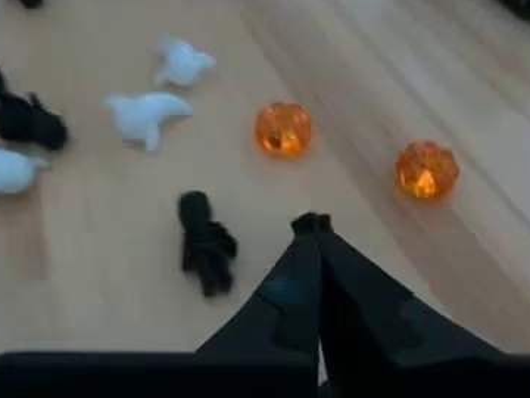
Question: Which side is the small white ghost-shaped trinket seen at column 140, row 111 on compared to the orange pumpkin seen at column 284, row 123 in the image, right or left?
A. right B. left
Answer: B.

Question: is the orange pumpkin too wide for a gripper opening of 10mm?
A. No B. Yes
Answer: B.

